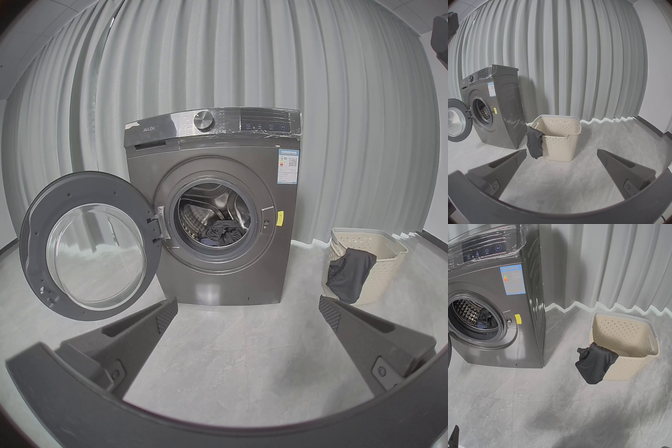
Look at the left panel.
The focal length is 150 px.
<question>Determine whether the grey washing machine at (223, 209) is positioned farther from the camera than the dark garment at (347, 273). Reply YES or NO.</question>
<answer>YES.</answer>
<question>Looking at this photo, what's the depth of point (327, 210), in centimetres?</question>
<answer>106.2</answer>
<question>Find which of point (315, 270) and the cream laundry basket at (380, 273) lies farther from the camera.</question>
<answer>point (315, 270)</answer>
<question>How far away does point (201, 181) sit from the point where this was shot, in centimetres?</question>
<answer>49.0</answer>
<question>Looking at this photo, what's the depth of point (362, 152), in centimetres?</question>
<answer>80.5</answer>
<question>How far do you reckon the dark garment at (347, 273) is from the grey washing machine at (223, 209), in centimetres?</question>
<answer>68.8</answer>
